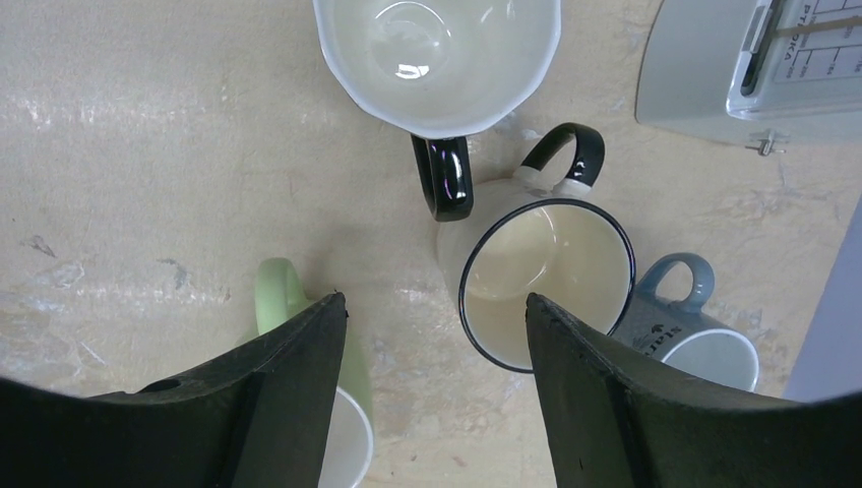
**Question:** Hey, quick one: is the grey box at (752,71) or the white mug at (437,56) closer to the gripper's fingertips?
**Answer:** the white mug

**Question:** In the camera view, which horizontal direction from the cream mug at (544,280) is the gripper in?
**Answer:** left

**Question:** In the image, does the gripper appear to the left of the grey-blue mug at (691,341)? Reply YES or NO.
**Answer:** YES

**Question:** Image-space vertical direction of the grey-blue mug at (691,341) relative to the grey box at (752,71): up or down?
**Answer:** down

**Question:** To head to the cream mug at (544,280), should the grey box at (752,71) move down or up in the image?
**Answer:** down

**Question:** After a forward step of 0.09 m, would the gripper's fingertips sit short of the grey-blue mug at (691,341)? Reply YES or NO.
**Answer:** NO

